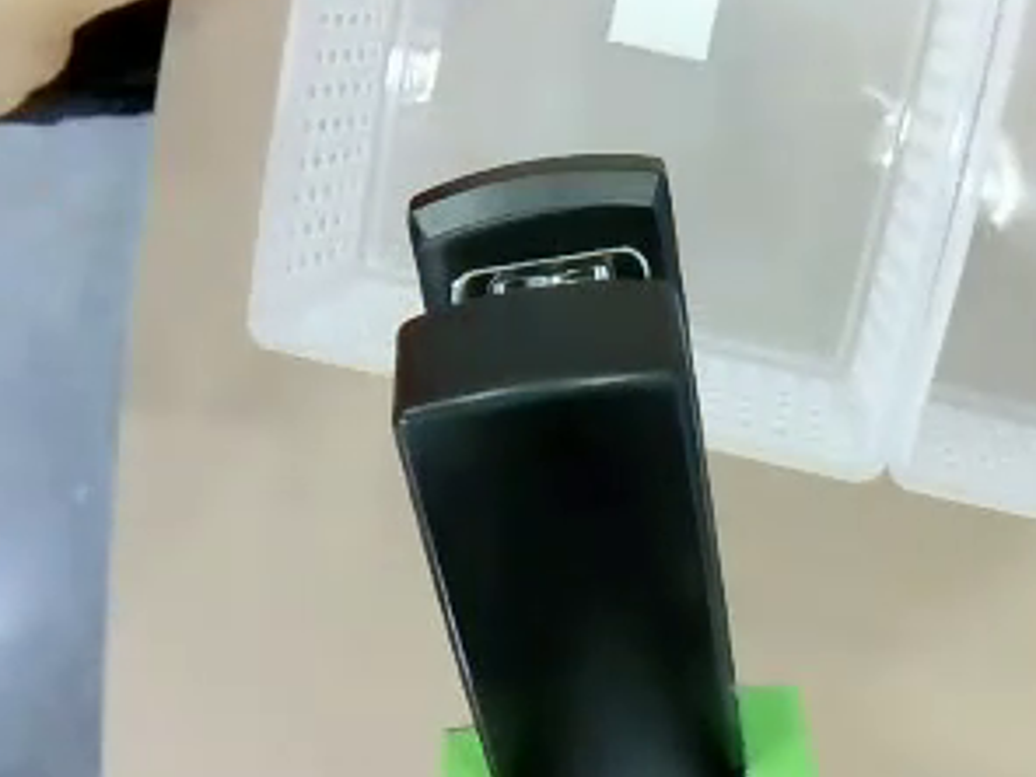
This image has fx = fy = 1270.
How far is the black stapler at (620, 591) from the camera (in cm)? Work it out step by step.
True size ≈ 2.5 cm
Edge pixels: (447, 616), (718, 578)
Size in the image = sqrt((718 - 447)^2 + (616 - 578)^2) = 274 px
Distance = focal length * true size / size in the image = 1270 * 2.5 / 274 = 11.6 cm
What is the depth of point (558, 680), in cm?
12.1
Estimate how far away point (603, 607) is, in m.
0.117
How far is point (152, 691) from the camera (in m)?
0.549
